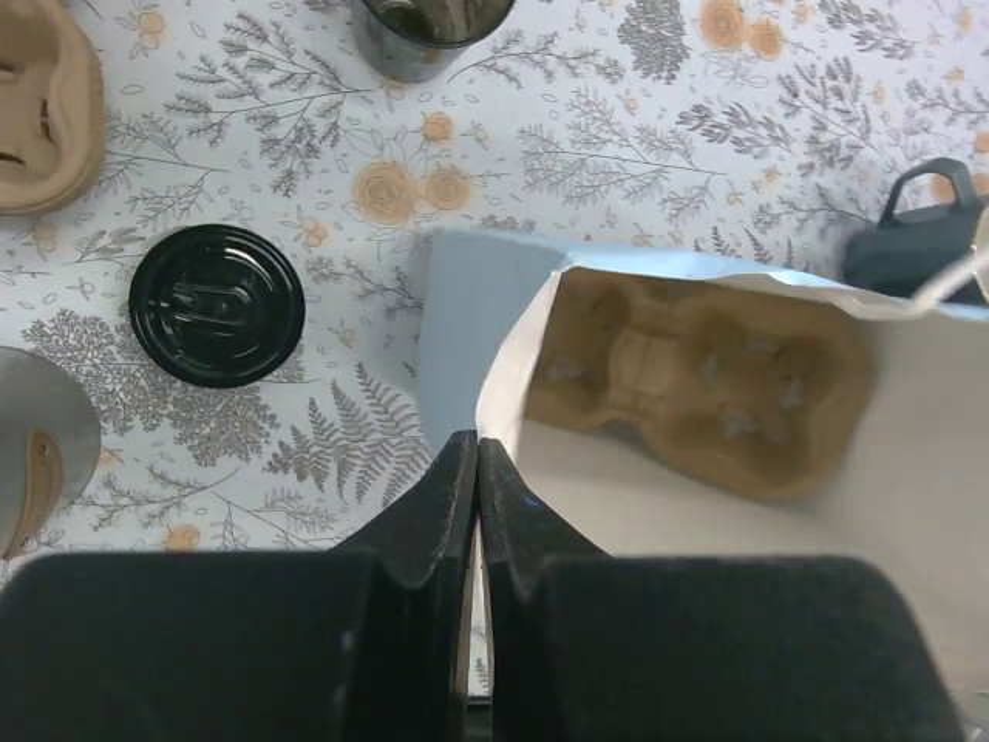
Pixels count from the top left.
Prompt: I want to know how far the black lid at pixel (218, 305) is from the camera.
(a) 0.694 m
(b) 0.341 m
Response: (b) 0.341 m

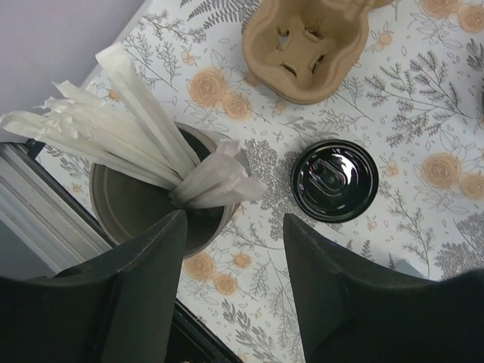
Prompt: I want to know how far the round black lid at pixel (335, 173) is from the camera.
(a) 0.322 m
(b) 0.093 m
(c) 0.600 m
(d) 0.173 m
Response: (a) 0.322 m

